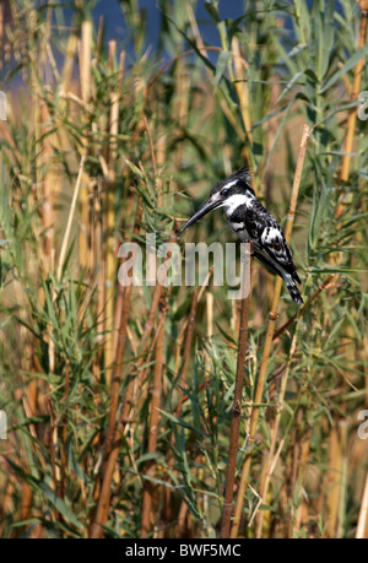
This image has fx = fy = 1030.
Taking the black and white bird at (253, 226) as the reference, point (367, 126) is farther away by 0.8ft.
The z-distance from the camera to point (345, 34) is 5.2ft.
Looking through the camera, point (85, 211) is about 5.4ft away.
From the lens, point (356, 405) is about 5.5ft away.
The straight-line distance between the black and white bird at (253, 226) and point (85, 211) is 1.4ft.
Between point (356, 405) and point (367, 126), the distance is 1.5ft.
